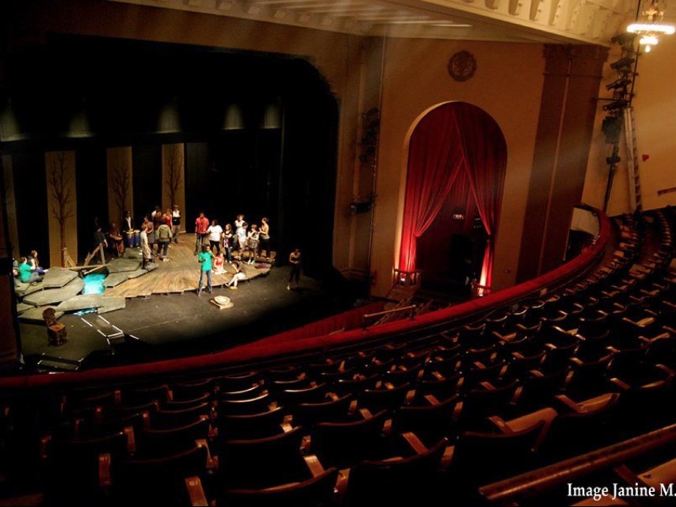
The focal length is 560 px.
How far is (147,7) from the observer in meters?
8.79

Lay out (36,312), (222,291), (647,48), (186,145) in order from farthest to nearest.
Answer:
(186,145)
(222,291)
(36,312)
(647,48)

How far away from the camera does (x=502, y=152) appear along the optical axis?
36.8 ft

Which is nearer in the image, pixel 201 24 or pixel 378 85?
pixel 201 24

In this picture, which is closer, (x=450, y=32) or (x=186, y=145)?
(x=450, y=32)

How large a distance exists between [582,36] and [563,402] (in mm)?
7894

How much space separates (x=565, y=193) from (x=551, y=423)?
8.70 m

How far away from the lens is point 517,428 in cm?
305

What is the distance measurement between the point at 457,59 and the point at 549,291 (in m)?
6.26

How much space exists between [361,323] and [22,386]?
25.1 ft

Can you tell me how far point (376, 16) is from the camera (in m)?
10.1

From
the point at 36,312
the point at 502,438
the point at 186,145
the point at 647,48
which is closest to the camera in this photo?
the point at 502,438

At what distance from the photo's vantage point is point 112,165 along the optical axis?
1344cm

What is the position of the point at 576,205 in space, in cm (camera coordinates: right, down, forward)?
(443, -89, 1021)

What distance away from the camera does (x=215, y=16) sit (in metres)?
9.64

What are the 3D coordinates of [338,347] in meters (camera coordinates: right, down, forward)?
(0.00, 0.81, 4.78)

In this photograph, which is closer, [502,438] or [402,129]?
[502,438]

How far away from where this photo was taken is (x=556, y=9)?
25.9 feet

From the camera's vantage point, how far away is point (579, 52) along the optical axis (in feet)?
31.7

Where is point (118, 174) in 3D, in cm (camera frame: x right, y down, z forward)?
(-531, -191, 1358)

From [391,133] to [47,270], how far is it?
300 inches

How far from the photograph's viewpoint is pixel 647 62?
987 centimetres

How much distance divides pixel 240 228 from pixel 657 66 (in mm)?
8898
